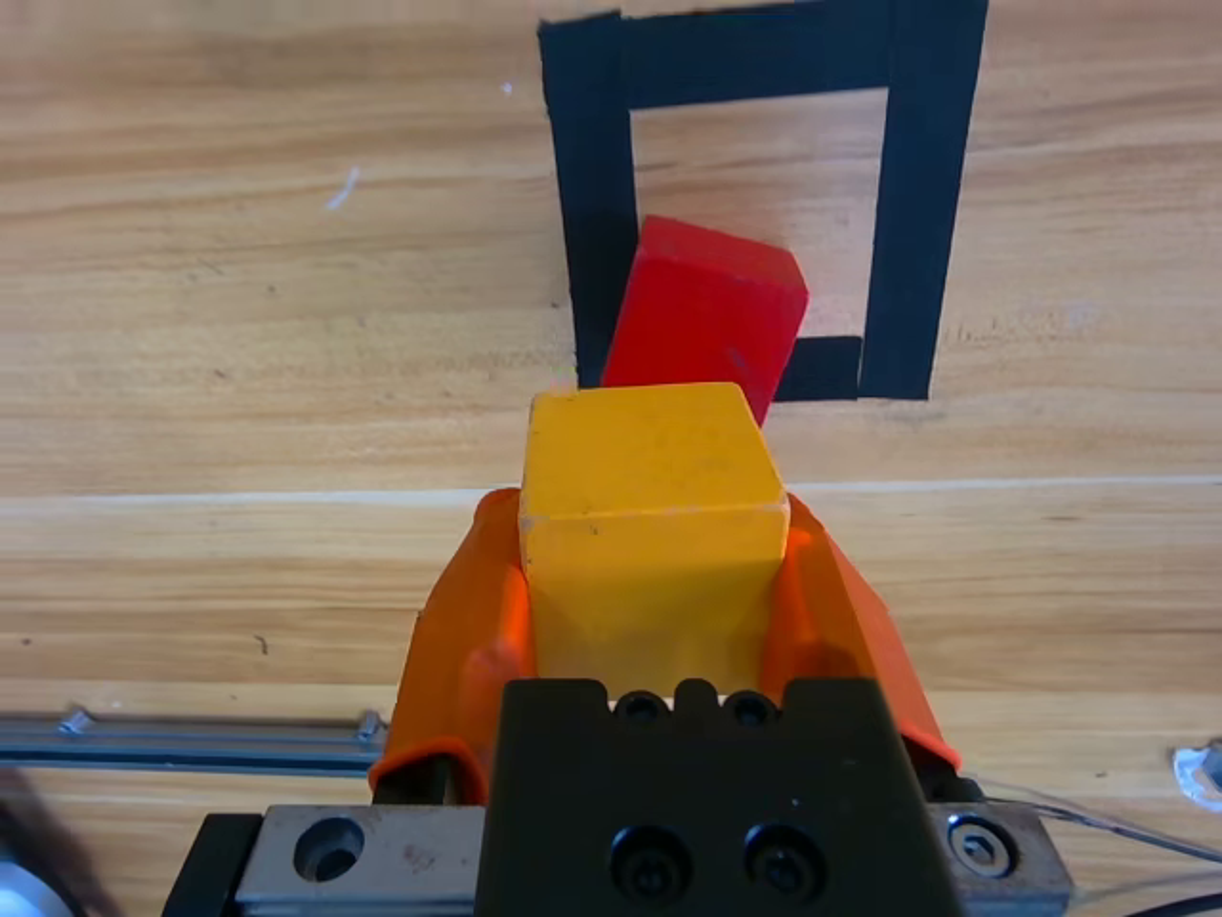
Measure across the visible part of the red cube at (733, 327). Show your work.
Physical size ~ 4.1 cm
Endpoints: (622, 298), (794, 343)
Apparent size = sqrt((794 - 622)**2 + (343 - 298)**2) = 178 px
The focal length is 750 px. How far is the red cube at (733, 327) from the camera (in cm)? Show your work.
Distance = focal length * physical size / apparent size = 750 * 4.1 / 178 = 17.3 cm
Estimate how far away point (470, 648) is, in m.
0.10
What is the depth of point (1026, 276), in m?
0.20
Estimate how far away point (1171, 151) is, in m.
0.18
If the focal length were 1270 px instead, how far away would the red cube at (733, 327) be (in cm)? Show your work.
Distance = focal length * physical size / apparent size = 1270 * 4.1 / 178 = 29.3 cm
